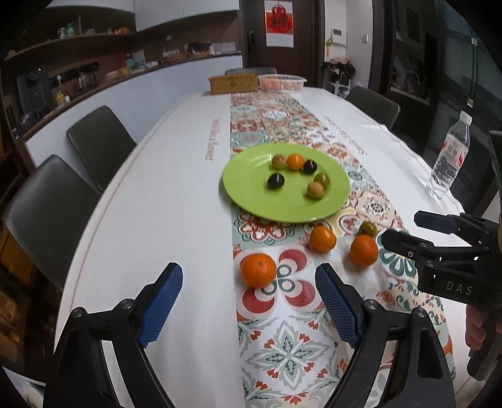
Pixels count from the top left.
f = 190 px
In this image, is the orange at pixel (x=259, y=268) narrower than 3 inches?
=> yes
